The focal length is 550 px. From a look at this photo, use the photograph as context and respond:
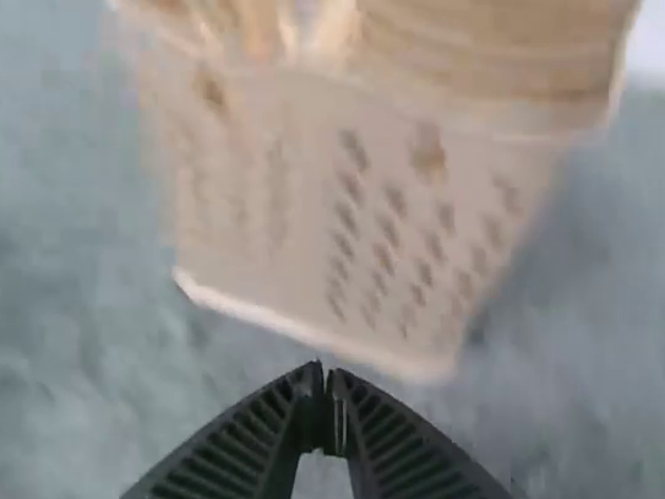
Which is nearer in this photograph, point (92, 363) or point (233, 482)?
point (233, 482)

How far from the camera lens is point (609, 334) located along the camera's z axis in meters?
0.275

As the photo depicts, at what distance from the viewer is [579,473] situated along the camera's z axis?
0.760 ft

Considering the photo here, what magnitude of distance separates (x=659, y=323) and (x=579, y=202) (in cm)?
8.8

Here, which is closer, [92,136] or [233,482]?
[233,482]

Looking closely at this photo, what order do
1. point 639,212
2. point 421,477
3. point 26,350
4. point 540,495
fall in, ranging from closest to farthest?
point 421,477
point 540,495
point 26,350
point 639,212

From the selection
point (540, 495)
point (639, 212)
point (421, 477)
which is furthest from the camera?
point (639, 212)

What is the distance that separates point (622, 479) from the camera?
231 mm

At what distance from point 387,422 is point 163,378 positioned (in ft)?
0.563

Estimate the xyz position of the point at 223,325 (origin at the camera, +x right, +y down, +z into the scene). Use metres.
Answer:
(-0.052, 0.036, 0.267)

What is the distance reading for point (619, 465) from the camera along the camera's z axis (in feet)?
0.769

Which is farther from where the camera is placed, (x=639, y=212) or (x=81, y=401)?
(x=639, y=212)

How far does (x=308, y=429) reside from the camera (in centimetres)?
11.3

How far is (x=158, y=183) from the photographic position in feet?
1.065

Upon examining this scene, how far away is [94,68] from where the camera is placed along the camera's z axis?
1.298 ft

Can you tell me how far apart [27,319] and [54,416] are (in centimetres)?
5.2

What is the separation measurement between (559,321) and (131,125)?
28.0 cm

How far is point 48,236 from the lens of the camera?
11.57 inches

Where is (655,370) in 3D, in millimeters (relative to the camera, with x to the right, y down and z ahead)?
(159, 60, 263)

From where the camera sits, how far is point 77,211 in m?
0.306

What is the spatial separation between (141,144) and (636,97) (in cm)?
35.0

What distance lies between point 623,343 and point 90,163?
1.016 feet

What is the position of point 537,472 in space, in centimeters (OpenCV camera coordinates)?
(8.8, 9.6, 23.2)
